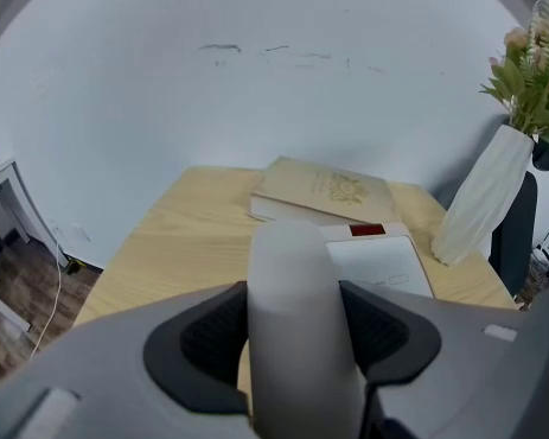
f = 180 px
Query: How distant is the handset seen at (297, 345) from the point at (247, 303) in m? Answer in JSON.
Result: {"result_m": 0.035}
Query: How far apart, point to point, are the point at (439, 144) and the point at (374, 249) in m? Answer in JSON.
Result: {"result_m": 0.418}
Query: Give an estimate of the distance between the point at (441, 234) and the point at (446, 191). Report lengths in m. Answer in JSON.
Result: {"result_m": 0.344}
Query: how much further back is the point at (359, 158) compared to the point at (247, 303)
Report lengths in m. Answer in JSON.
Result: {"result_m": 0.272}
Query: How far into the scene is the point at (374, 249), counting from the camera in m? Answer in JSON.
Result: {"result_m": 0.156}
